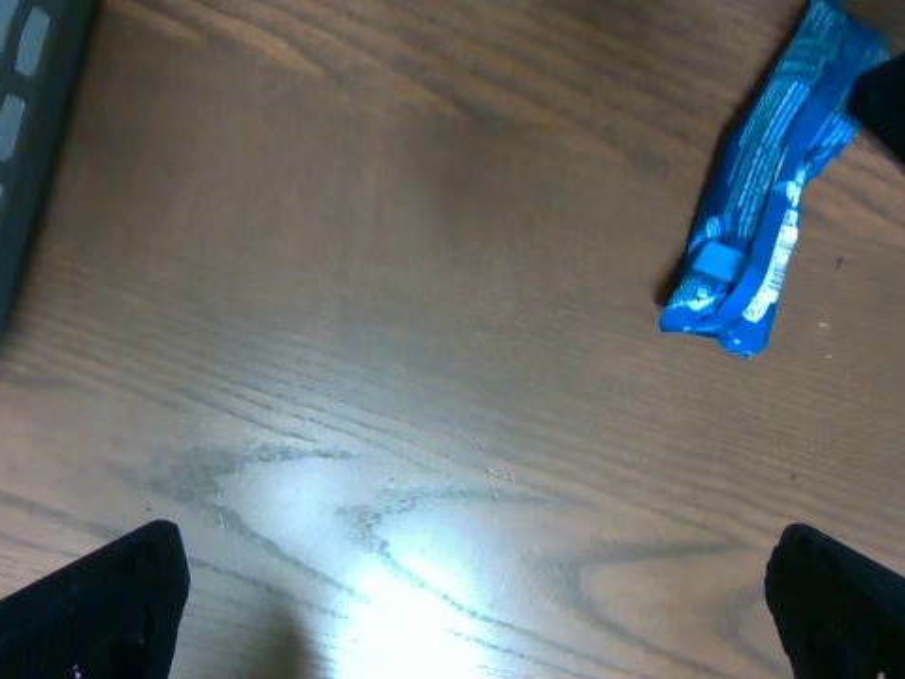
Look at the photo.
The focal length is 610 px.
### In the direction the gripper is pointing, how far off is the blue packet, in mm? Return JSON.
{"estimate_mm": 239}

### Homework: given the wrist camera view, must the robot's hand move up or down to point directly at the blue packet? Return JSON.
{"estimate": "up"}

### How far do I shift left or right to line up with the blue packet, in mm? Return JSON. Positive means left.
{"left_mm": -157}

